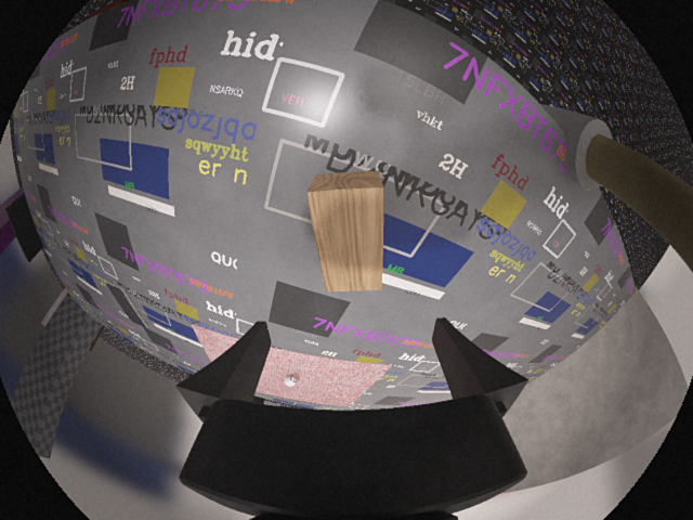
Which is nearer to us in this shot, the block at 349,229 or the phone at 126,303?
the block
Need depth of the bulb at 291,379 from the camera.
approx. 454 millimeters
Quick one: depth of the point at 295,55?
approx. 125 millimeters
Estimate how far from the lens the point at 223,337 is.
approx. 388 millimeters
